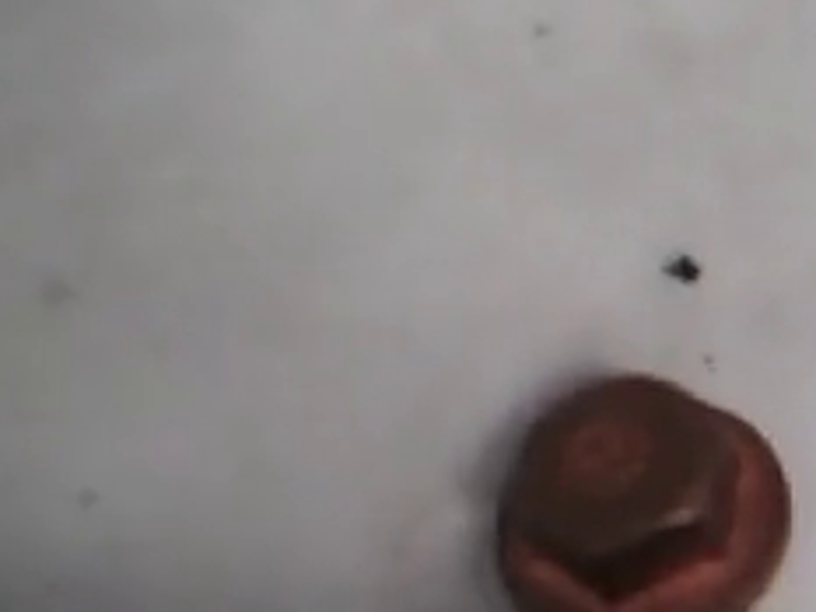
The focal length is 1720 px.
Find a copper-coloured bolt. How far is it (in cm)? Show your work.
Position in the image: (649, 508)
Edge pixels: (511, 478), (777, 566)
Apparent span = √((777 − 511)² + (566 − 478)²) = 280 px
Actual span ≈ 1.9 cm
Distance = focal length × actual span / apparent span = 1720 × 1.9 / 280 = 11.7 cm
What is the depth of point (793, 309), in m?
0.13
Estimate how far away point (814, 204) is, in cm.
12.6
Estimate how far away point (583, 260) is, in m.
0.12
